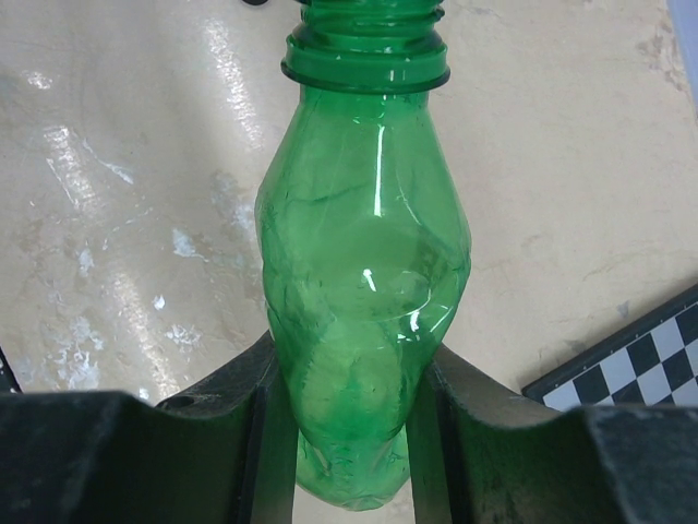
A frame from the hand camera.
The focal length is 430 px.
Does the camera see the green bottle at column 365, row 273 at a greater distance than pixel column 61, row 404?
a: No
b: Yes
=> b
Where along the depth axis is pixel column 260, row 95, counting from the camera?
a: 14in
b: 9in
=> a
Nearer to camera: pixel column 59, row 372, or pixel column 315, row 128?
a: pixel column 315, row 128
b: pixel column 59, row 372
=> a
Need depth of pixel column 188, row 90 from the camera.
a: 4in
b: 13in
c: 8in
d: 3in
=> b
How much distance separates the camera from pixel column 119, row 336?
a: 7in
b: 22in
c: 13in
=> c
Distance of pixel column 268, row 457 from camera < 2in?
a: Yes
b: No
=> b
